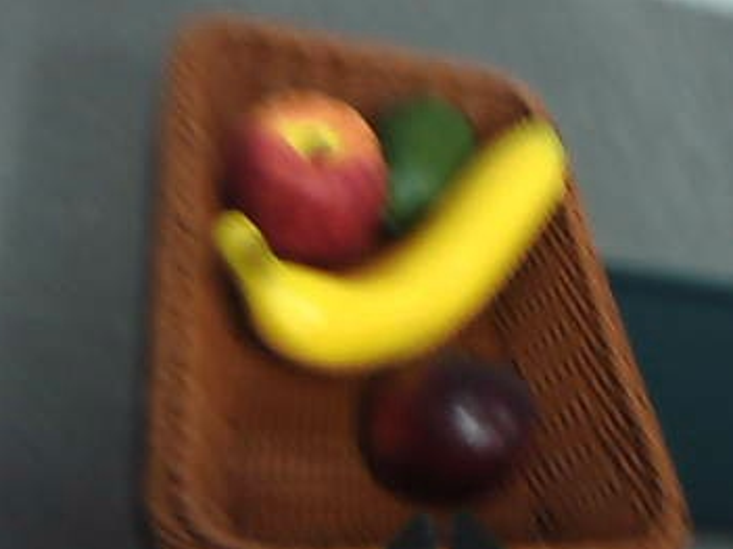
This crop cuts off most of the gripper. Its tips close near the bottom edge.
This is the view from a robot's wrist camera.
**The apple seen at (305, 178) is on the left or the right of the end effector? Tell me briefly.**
Easy: left.

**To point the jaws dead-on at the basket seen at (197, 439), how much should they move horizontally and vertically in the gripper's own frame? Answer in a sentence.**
The sideways and vertical offset from the gripper's axis to the basket seen at (197, 439) is 0.082m left and 0.077m down.

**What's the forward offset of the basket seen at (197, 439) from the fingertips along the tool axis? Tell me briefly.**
About 0.172m, forward only.

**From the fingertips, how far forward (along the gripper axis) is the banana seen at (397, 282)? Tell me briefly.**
About 0.269m along the axis.

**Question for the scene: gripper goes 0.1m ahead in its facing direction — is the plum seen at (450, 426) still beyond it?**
Yes

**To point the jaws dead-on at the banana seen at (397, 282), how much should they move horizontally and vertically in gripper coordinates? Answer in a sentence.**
To line the gripper up with the banana seen at (397, 282) in its own frame, it should move 0.020m left and 0.055m down.

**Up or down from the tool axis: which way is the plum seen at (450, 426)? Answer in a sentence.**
For pointing at the plum seen at (450, 426), the required vertical shift in the gripper frame is down.

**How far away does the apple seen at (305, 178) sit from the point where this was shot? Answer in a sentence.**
The camera is 0.385m from the apple seen at (305, 178).

